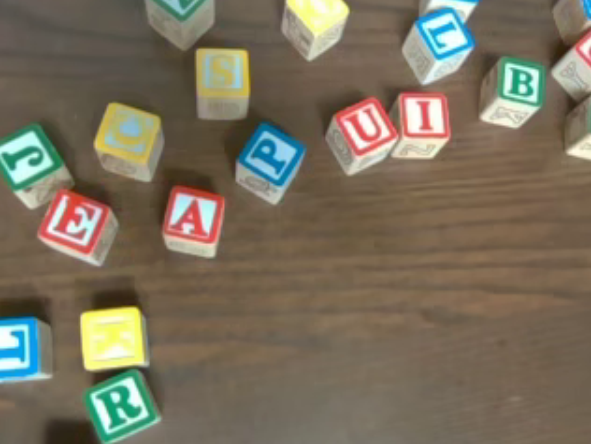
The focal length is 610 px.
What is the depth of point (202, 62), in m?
0.35
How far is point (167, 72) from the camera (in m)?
0.38
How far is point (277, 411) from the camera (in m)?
0.35
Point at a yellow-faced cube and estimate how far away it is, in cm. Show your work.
Pixel: (129, 139)
Edges: (97, 132), (159, 151)
Apparent size = √((159 - 97)² + (151 - 132)²) = 65 px
Real size ≈ 3.5 cm
Distance from the camera = focal length × real size / apparent size = 610 × 3.5 / 65 = 32.8 cm
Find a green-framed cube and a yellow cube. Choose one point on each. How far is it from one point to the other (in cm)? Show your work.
Green-framed cube: at (25, 156), depth ≈ 32.5 cm
Yellow cube: at (113, 326), depth ≈ 31.8 cm
Difference across the image ≈ 10.4 cm
Depth difference = 32.5 - 31.8 = 0.7 cm
Distance = √(difference across the image² + depth difference²) = √(10.4² + 0.7²) = 10.4 cm
